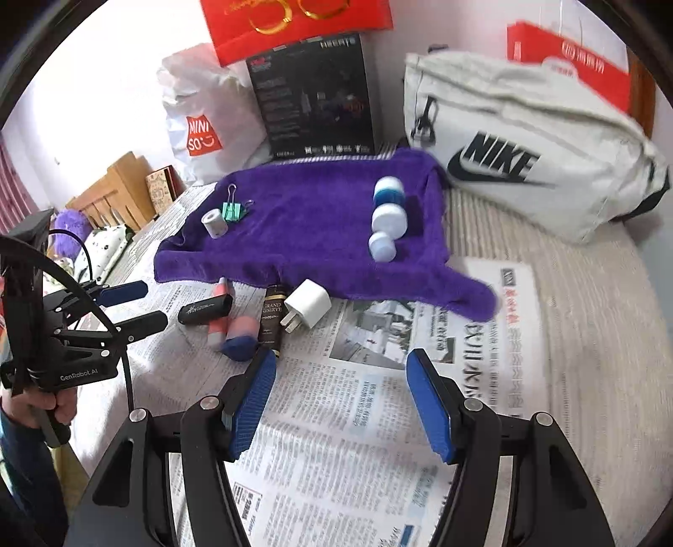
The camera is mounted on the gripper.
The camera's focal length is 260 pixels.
Question: Is point column 449, row 333 nearer than 300 mm to the camera or not?
Answer: Yes

Question: Which is farther out, the blue-and-white bottle at column 390, row 197 or point column 309, row 199? Reply in plain English.
Answer: Given the blue-and-white bottle at column 390, row 197 and point column 309, row 199, the farther one from the lens is point column 309, row 199.

Question: The small white USB plug at column 309, row 304 is how far from the camera? Reply in plain English.
Answer: The distance from the camera to the small white USB plug at column 309, row 304 comes out to 205 mm.

